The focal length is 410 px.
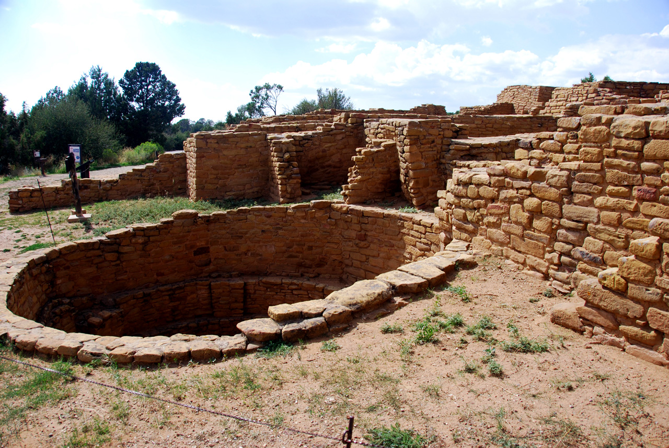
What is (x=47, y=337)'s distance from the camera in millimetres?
4836

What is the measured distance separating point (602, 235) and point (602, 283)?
0.62 metres

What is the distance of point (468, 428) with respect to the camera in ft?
9.80

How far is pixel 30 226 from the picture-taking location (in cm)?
1009

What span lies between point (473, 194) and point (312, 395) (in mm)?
3886

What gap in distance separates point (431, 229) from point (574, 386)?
186 inches

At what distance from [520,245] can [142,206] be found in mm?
9714

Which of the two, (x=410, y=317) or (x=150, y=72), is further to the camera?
(x=150, y=72)

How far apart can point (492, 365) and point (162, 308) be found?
8.06m

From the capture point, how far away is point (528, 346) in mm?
3844

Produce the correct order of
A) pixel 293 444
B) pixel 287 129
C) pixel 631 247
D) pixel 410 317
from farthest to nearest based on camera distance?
pixel 287 129, pixel 410 317, pixel 631 247, pixel 293 444

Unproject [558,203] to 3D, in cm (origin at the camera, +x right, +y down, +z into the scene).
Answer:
(259, -24, 472)

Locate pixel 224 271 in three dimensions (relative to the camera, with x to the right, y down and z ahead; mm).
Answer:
(-2796, 1195, 10391)

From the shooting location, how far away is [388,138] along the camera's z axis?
33.1 feet

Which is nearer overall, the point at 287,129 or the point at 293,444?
the point at 293,444

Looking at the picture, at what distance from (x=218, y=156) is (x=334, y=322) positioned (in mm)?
8148

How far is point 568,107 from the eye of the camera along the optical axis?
8477 mm

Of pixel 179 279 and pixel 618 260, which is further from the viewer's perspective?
pixel 179 279

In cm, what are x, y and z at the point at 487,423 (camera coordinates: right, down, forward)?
(112, 147, 300)

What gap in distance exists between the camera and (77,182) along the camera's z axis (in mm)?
11891

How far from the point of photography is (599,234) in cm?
425

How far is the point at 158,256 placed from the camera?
9.48m

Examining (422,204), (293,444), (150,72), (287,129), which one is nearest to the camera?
(293,444)
